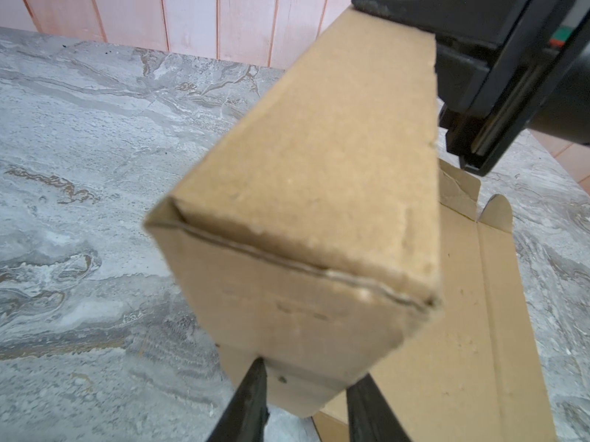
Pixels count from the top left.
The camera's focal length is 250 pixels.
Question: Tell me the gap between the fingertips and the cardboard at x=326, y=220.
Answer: about 0.071 meters

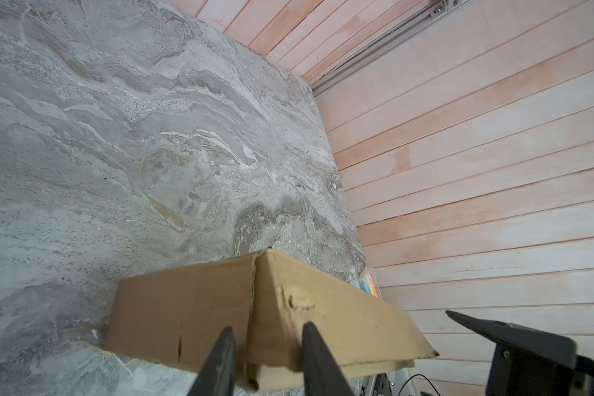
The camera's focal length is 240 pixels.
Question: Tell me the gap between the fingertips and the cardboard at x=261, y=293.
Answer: about 0.017 meters

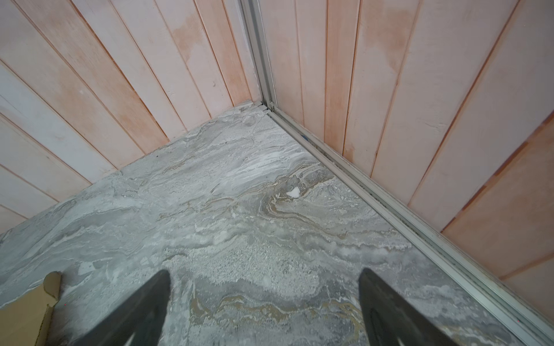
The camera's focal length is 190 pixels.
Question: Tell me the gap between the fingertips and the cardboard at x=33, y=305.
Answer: about 0.407 meters

